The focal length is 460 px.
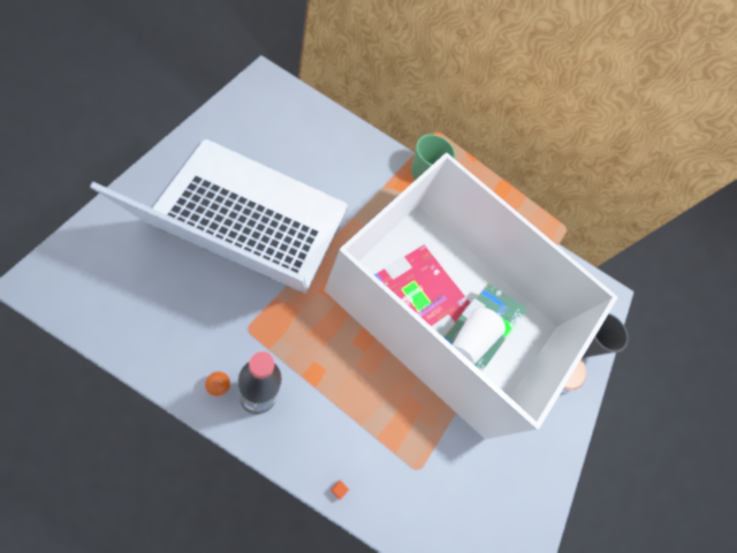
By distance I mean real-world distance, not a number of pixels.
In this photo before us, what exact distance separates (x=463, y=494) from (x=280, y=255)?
20.95 inches

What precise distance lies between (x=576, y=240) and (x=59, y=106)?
181.5cm

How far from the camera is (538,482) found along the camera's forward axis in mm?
817

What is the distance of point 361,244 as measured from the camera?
799 millimetres

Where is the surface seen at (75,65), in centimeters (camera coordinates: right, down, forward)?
(-111.2, -80.2, 174.0)

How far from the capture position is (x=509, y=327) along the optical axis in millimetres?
851

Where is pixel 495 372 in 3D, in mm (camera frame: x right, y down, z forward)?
(244, 185, 880)

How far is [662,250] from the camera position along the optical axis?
206.4 centimetres

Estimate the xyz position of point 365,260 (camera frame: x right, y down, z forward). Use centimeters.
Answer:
(-0.6, -3.1, 91.3)

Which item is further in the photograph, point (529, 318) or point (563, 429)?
point (529, 318)

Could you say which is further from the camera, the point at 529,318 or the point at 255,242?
the point at 529,318

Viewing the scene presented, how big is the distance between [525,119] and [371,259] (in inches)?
21.28

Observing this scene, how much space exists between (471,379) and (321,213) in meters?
0.44

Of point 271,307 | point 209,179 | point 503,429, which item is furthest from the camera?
point 209,179

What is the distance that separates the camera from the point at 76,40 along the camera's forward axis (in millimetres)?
1786

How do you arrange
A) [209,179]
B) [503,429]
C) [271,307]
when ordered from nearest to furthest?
[503,429] < [271,307] < [209,179]

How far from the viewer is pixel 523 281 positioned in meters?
0.94

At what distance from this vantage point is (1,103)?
160.5 centimetres

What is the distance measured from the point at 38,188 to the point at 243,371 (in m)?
1.34

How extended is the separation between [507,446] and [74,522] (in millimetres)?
1113

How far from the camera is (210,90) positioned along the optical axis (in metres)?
1.84

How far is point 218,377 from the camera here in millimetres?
726
